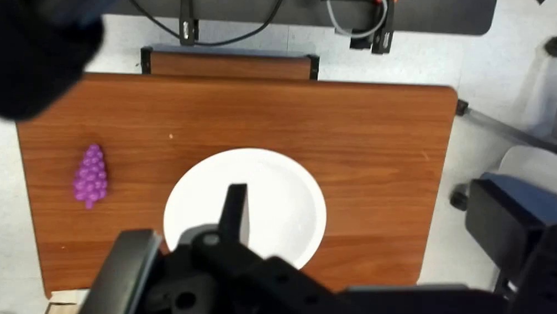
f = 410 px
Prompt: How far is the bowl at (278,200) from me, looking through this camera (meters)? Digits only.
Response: 0.582

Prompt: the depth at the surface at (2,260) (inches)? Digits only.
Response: 54.4

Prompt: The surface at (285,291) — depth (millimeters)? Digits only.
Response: 87

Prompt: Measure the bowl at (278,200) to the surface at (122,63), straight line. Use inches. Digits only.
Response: 32.6

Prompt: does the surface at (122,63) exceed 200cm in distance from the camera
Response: No

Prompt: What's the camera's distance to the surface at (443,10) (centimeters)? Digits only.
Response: 53.7

